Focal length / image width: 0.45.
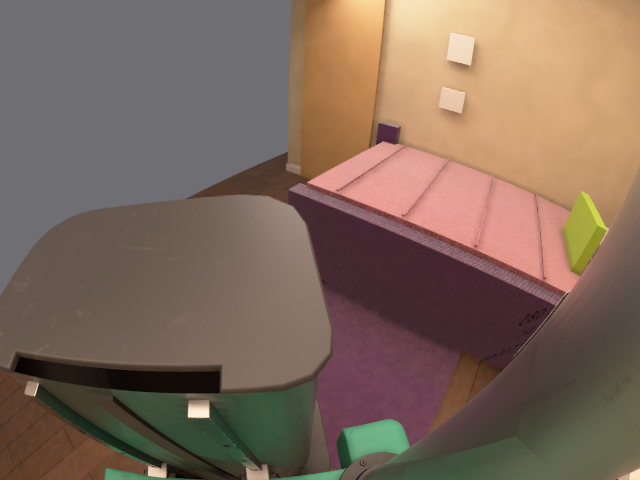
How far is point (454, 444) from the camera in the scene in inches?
2.88

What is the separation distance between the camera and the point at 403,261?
4.139 feet

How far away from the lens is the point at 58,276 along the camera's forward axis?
14.0cm

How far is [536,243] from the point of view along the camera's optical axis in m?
1.169

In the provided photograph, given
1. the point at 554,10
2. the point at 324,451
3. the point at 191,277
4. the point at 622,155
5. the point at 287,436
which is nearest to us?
the point at 191,277

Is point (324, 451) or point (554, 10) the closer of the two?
point (324, 451)

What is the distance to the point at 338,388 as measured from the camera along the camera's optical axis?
1174 millimetres

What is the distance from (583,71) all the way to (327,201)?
1868 mm

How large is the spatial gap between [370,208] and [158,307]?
1.249 metres

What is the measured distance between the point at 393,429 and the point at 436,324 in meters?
1.189

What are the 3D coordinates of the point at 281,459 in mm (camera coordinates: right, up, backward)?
(-38, -217, -228)

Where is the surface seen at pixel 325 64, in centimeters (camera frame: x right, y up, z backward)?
(4.5, 144.1, -208.1)

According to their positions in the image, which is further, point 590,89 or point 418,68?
point 418,68

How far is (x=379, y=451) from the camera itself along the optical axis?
9.47 inches

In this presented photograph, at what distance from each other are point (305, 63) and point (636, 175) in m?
2.625

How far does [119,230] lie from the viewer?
0.183 m

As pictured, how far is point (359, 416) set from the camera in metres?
1.067

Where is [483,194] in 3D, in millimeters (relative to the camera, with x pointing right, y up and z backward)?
(981, 273, -1536)

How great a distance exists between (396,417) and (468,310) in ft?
1.879

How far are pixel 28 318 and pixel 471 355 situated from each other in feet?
5.457

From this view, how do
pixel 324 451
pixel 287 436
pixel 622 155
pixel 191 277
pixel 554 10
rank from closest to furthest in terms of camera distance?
pixel 191 277, pixel 287 436, pixel 324 451, pixel 554 10, pixel 622 155

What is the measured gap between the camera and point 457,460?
0.067 metres
